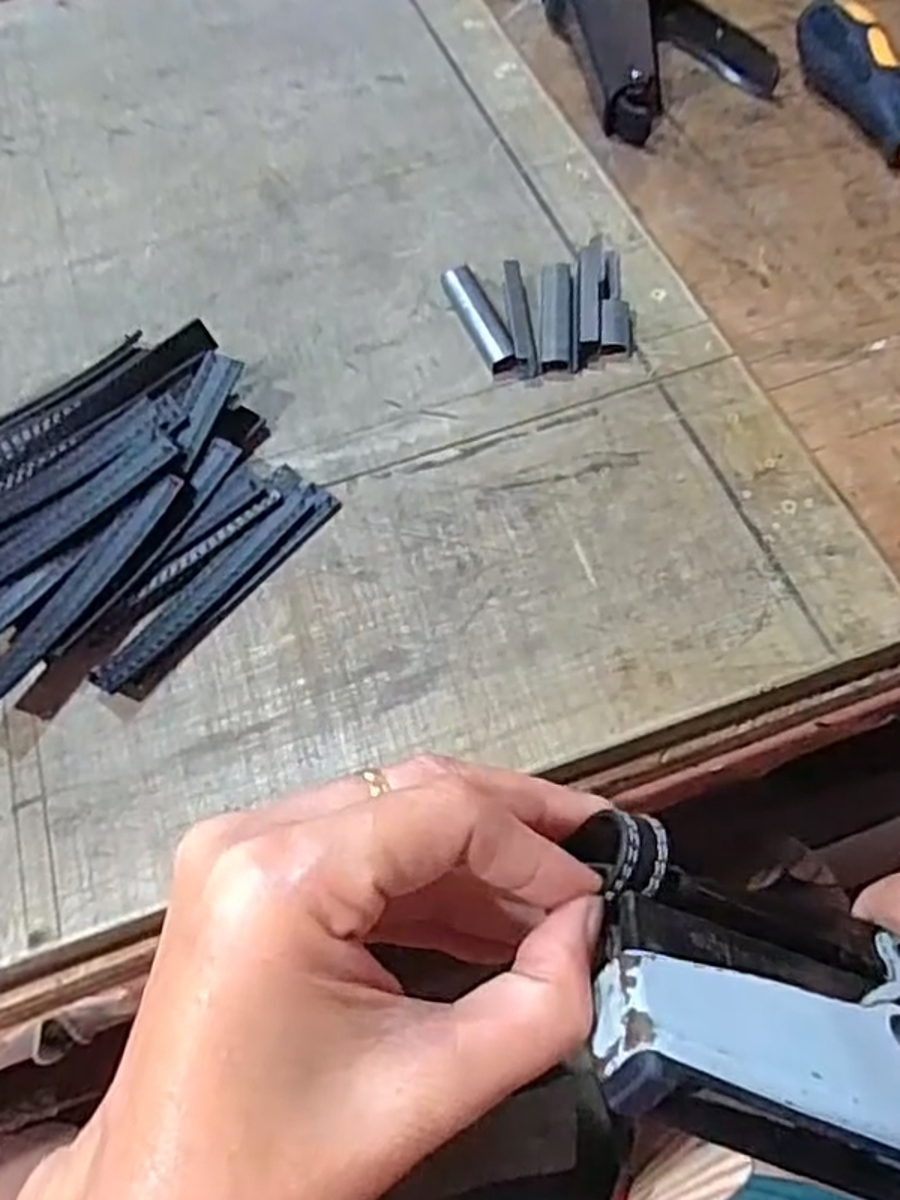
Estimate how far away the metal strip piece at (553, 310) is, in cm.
34.4
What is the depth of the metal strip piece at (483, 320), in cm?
34.7
